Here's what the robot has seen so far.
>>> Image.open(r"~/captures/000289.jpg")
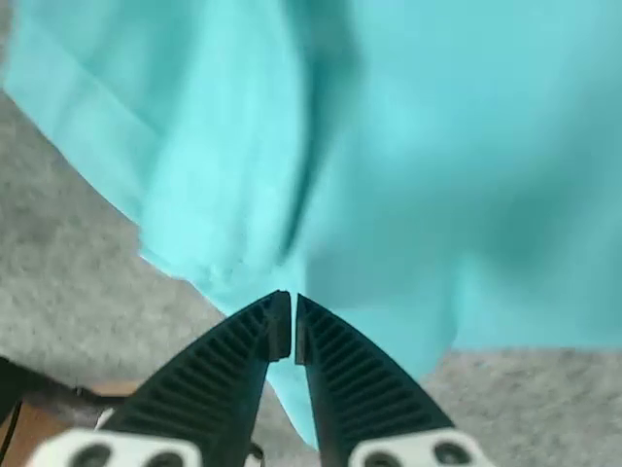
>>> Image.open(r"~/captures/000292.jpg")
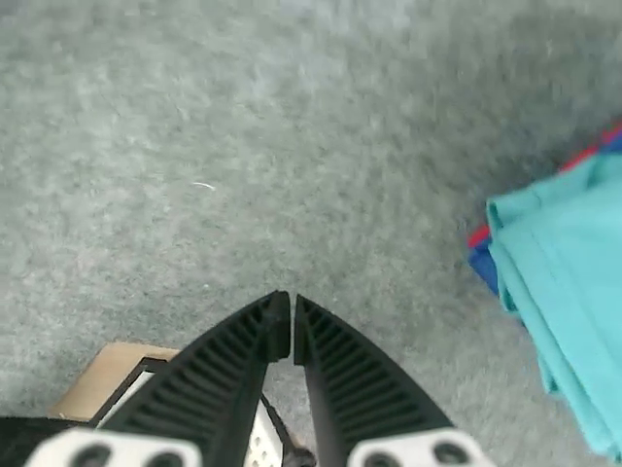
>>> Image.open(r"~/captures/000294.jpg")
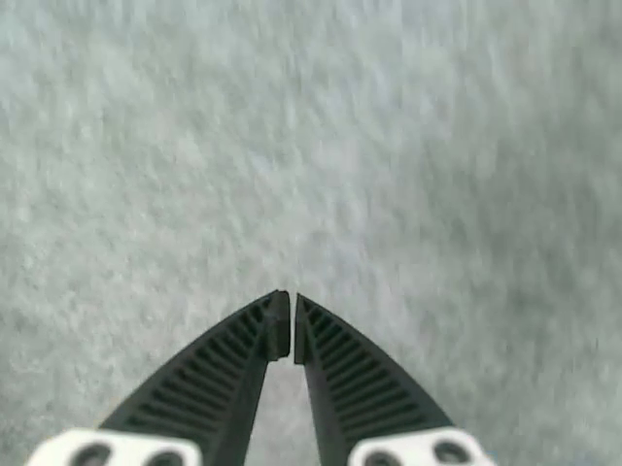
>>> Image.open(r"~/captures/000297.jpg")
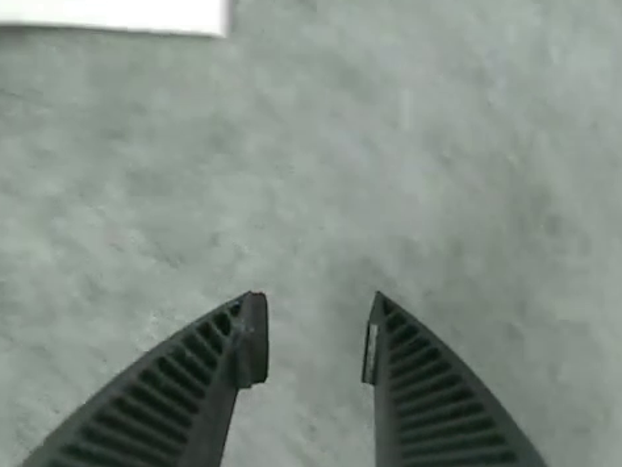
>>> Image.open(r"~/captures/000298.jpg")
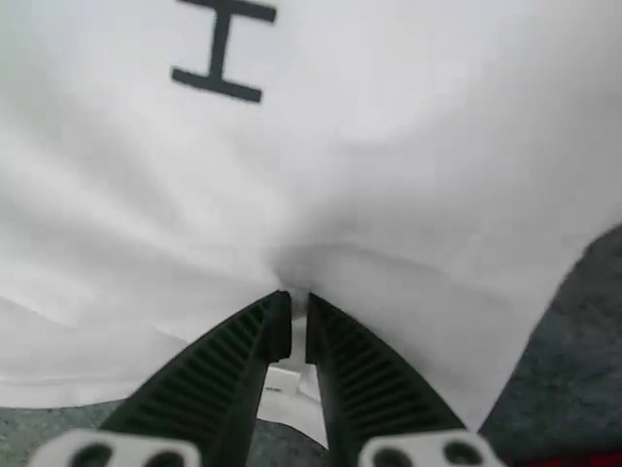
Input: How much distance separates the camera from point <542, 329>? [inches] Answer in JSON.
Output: {"result_in": 5.1}
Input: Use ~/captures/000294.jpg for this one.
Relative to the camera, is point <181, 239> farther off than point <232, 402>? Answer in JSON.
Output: {"result": true}
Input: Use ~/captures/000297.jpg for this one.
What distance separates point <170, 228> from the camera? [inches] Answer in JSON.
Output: {"result_in": 7.4}
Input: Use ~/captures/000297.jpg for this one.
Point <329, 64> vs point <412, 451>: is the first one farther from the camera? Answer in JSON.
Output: {"result": true}
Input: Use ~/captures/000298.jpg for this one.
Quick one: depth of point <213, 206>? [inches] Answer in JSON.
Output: {"result_in": 5.0}
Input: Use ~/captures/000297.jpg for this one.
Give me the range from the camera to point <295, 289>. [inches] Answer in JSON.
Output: {"result_in": 7.9}
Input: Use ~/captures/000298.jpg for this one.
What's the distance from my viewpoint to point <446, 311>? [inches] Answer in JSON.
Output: {"result_in": 5.1}
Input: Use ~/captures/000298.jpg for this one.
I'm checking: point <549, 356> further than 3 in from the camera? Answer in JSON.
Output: {"result": true}
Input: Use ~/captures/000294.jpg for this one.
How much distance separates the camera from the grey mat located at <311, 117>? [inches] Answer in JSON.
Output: {"result_in": 7.6}
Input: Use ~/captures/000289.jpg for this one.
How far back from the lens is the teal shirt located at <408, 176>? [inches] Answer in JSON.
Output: {"result_in": 5.7}
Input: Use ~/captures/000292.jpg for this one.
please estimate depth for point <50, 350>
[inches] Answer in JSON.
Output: {"result_in": 9.6}
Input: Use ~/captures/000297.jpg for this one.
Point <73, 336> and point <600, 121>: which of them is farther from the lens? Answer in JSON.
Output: {"result": "point <600, 121>"}
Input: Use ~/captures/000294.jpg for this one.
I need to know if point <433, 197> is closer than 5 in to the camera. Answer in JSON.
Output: {"result": false}
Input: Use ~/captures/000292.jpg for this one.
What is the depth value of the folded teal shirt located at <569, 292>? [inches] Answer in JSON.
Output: {"result_in": 7.3}
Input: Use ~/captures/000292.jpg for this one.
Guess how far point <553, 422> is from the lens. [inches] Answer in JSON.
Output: {"result_in": 10.8}
